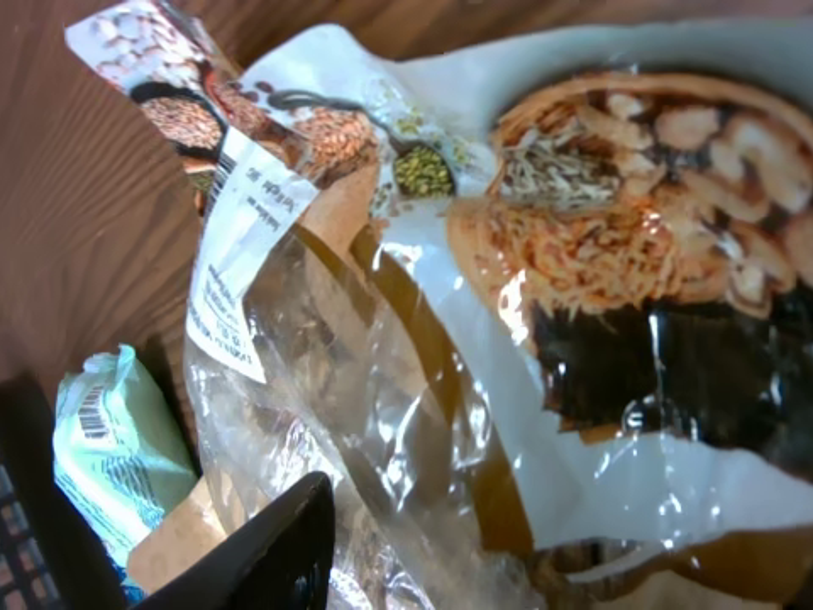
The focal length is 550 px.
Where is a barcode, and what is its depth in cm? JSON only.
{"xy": [92, 417], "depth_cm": 23.2}
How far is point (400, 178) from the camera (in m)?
0.089
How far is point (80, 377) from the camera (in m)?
0.252
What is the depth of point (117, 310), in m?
0.262
